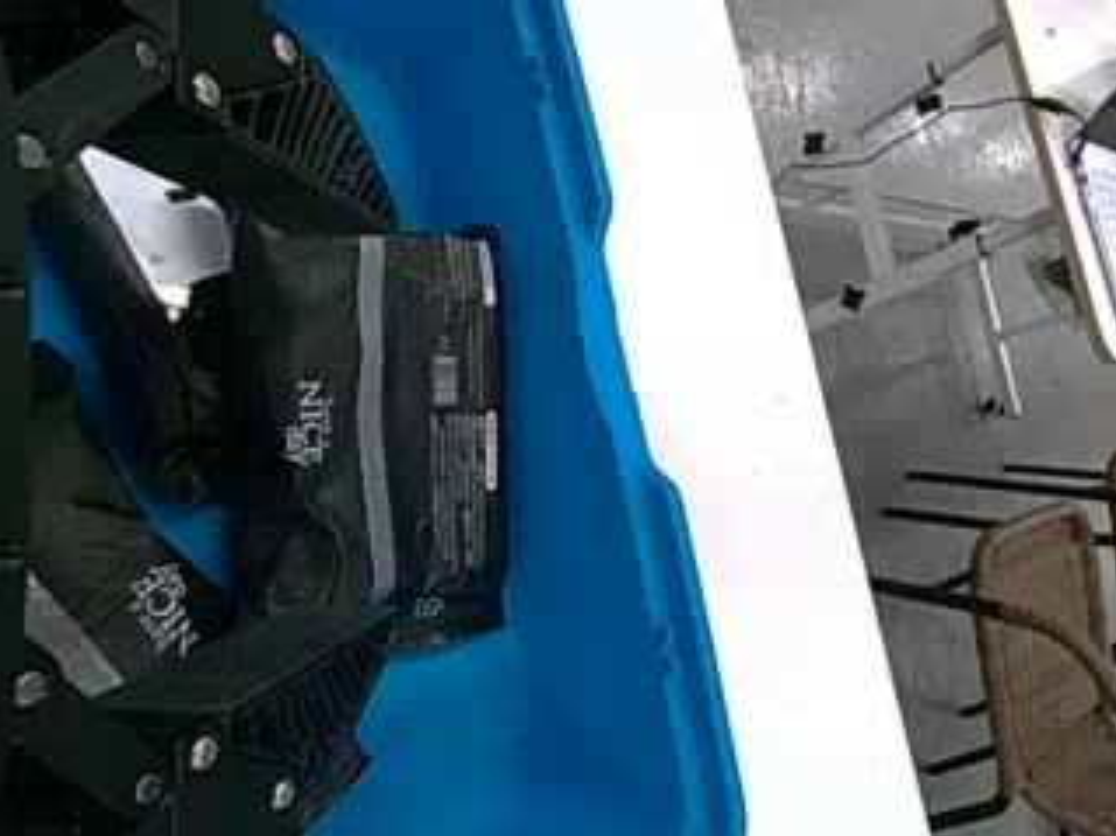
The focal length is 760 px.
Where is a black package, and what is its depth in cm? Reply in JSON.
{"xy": [362, 376], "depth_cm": 20.2}
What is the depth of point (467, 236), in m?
0.254
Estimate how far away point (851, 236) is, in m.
1.869
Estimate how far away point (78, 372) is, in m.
0.199
